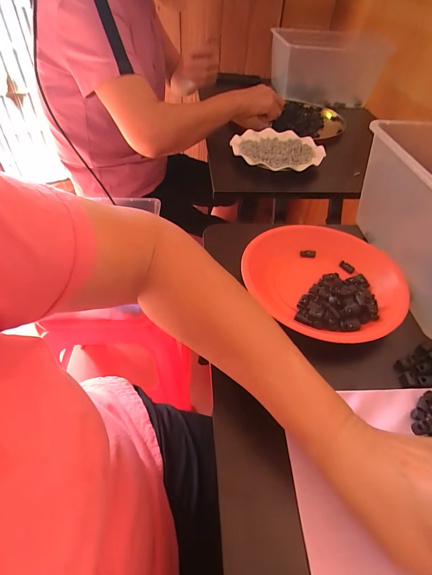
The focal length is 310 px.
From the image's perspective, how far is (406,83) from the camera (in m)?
0.80

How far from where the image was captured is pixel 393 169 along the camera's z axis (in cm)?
44.8

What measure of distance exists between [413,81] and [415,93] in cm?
3.1

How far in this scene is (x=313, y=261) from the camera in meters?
0.44

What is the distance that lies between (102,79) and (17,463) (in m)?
0.65

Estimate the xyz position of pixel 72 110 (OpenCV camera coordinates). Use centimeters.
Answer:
(-32.3, -40.0, 70.0)

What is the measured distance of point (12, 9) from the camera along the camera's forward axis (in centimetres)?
117.0

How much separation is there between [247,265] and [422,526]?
29.4 cm

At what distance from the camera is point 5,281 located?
17.3 centimetres

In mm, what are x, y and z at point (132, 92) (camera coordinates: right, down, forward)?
(-157, -366, 580)

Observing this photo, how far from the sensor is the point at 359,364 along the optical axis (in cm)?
34.2

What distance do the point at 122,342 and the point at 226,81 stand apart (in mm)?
925

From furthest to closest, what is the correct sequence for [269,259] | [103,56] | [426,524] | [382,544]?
[103,56]
[269,259]
[382,544]
[426,524]

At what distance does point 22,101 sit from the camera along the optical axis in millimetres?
1390

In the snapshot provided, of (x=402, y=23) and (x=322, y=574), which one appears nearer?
(x=322, y=574)

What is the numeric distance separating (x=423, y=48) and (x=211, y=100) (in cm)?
51.7

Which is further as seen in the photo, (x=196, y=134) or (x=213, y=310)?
(x=196, y=134)

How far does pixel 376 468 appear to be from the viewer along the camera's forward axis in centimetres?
19.6

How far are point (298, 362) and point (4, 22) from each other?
5.495ft

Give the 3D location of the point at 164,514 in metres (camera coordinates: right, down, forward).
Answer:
(-0.053, 0.231, 0.315)

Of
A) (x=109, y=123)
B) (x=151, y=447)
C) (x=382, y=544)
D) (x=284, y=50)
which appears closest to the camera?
(x=382, y=544)

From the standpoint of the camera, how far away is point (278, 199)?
1.891 ft

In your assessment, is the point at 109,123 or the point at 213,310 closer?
the point at 213,310
